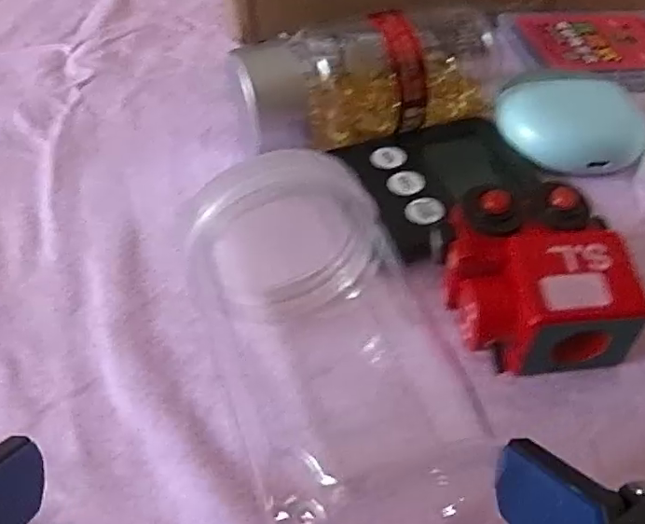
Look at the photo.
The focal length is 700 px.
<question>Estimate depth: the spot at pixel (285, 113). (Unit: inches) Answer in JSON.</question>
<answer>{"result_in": 8.7}</answer>
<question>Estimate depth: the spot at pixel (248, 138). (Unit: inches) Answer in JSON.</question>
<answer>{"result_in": 9.9}</answer>
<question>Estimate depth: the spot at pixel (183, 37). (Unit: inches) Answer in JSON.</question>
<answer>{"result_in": 12.1}</answer>
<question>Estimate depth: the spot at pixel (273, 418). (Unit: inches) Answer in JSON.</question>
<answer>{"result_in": 7.1}</answer>
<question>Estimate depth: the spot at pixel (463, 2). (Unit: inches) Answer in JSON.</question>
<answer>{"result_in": 11.6}</answer>
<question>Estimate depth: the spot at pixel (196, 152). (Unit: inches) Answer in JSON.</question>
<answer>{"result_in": 10.0}</answer>
